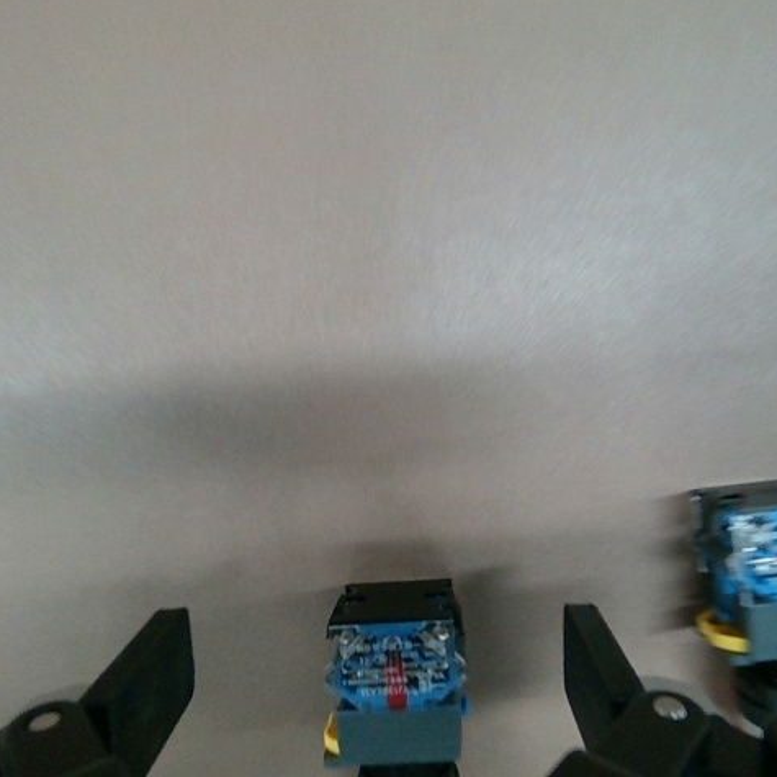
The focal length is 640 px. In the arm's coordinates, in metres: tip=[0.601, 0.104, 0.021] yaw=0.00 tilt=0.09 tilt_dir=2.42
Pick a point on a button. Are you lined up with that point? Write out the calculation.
Button: at (396, 679)
Spot straight below the gripper: (377, 617)
Error right in the picture ≈ 0.005 m
Error up in the picture ≈ -0.013 m
Picture right, in the arm's axes = (cos(yaw), sin(yaw)) = (cos(0.00), sin(0.00)) = (1.000, 0.000)
Picture up, in the arm's axes = (-sin(yaw), cos(yaw)) = (0.000, 1.000)
Move = error right × picture right + error up × picture up = 0.005 × (1.000, 0.000) + (-0.013) × (0.000, 1.000) = (0.005, -0.013) m
Target = tip + move = (0.601, 0.104) + (0.005, -0.013) = (0.606, 0.091) m
Distance to move = √(0.005² + (-0.013)²) = 0.014 m
Lined up (within 0.02 m)? 0.014 < 0.02, so yes
